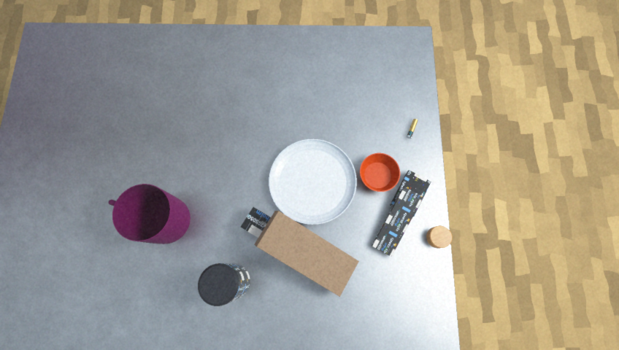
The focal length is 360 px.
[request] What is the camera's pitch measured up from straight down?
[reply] 14°
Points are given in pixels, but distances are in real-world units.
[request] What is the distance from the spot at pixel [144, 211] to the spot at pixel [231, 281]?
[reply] 0.267 metres
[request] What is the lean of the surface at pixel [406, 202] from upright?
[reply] 81°
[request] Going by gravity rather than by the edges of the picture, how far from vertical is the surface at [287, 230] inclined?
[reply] 74°
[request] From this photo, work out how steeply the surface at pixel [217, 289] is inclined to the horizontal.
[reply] 0°
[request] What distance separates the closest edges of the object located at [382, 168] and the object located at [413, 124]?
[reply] 0.068 metres
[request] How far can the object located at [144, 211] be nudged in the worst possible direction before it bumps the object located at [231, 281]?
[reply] 0.100 metres
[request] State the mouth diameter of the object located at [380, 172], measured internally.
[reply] 0.077 metres
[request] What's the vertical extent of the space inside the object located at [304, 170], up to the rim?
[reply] 0.013 metres
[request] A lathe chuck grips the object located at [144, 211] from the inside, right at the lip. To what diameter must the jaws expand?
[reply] 0.096 metres
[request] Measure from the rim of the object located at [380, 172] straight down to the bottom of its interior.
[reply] 0.025 metres
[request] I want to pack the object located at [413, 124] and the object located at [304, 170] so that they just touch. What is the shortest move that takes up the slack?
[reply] 0.134 metres
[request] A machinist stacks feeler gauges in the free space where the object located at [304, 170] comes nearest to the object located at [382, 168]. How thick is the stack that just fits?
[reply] 0.009 metres
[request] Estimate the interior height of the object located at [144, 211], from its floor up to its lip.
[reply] 0.104 metres
